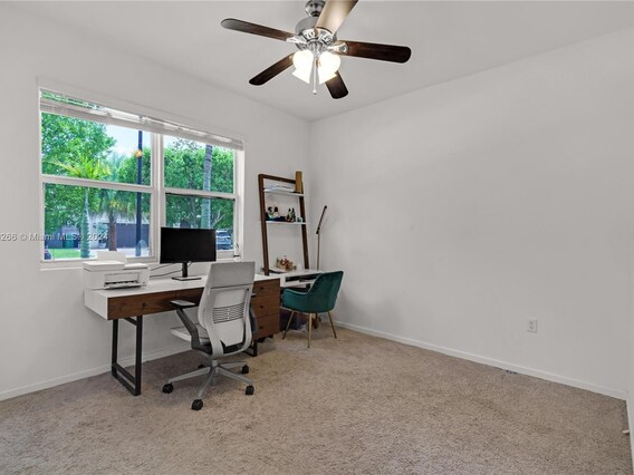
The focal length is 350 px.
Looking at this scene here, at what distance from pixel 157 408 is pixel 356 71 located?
3299 millimetres

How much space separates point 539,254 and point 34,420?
3923mm

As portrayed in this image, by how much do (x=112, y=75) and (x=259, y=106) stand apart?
1624 millimetres

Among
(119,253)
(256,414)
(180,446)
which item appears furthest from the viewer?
(119,253)

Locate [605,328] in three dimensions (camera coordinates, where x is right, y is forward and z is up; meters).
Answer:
(2.23, 2.65, -0.70)

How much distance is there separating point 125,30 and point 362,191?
2789mm

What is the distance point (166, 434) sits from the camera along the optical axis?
2.10 metres

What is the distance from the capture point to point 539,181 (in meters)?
2.95

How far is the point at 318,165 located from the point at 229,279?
2.65 metres

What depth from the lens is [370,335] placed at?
13.6 feet

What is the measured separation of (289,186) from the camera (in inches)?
181

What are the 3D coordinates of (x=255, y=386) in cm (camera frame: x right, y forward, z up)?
(-49, 276, -118)

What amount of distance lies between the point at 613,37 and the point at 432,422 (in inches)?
124

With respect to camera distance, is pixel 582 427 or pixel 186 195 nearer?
pixel 582 427

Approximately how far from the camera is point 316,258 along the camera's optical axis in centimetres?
483

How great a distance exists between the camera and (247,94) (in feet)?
13.0

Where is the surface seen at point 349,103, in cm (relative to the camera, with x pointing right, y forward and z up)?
(40, 416, 162)

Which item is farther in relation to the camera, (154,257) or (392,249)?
(392,249)

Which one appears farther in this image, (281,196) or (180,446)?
(281,196)

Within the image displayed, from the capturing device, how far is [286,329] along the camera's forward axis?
13.1ft

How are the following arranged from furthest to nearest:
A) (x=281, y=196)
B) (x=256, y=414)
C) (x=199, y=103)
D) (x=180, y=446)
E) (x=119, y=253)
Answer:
(x=281, y=196)
(x=199, y=103)
(x=119, y=253)
(x=256, y=414)
(x=180, y=446)

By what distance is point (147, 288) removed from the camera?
9.25 feet

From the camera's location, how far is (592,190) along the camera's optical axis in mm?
2699
